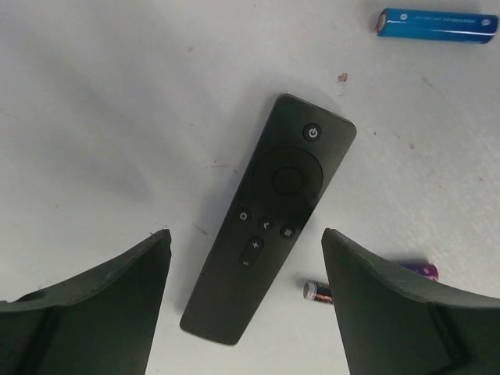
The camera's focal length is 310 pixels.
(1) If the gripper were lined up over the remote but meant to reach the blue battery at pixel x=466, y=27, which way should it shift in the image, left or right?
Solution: right
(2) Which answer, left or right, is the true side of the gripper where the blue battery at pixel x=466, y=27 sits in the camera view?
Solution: right
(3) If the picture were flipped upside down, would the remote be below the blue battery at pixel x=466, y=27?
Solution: no
